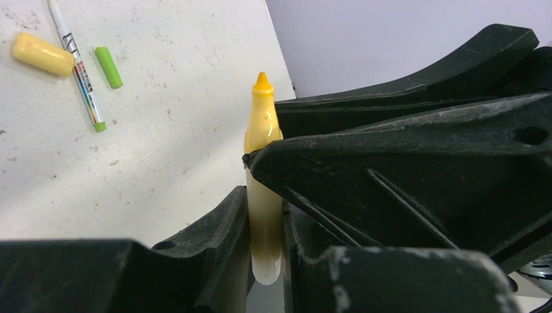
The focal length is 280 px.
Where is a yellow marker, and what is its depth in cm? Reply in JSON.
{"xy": [35, 51], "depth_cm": 23.4}
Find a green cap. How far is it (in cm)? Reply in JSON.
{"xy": [102, 52], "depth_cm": 29.2}
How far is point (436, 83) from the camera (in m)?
0.113
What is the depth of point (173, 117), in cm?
37.6
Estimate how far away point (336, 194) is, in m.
0.095
